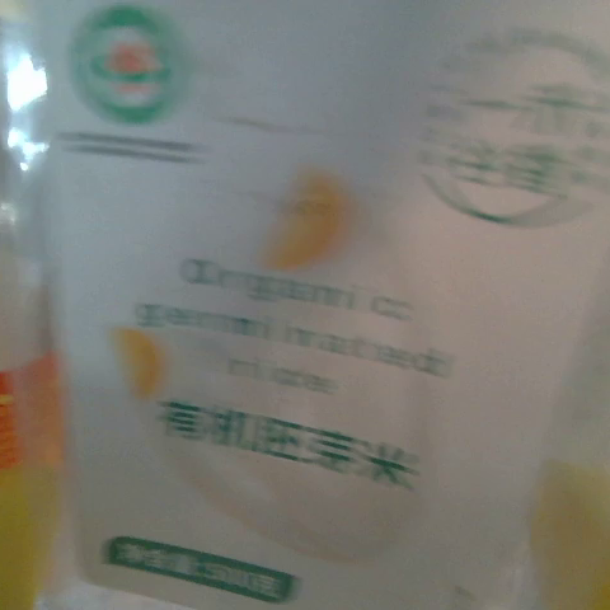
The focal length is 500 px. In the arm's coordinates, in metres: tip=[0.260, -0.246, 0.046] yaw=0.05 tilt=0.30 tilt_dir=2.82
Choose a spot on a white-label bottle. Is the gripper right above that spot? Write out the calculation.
White-label bottle: at (303, 318)
Spot straight below the gripper: (325, 410)
Offset right in the picture ≈ -0.006 m
Offset up in the picture ≈ 0.023 m
Picture right, in the arm's axes = (cos(yaw), sin(yaw)) = (cos(0.05), sin(0.05)) = (0.999, 0.050)
Picture up, in the arm's axes = (-sin(yaw), cos(yaw)) = (-0.050, 0.999)
Move = offset right * picture right + offset up * picture up = -0.006 * (0.999, 0.050) + 0.023 * (-0.050, 0.999) = (-0.007, 0.023) m
Target = tip + move = (0.260, -0.246) + (-0.007, 0.023) = (0.253, -0.223) m
Length of the move = sqrt((-0.007)^2 + 0.023^2) = 0.024 m
Lined up (within 0.02 m)? 0.024 >= 0.02, so no
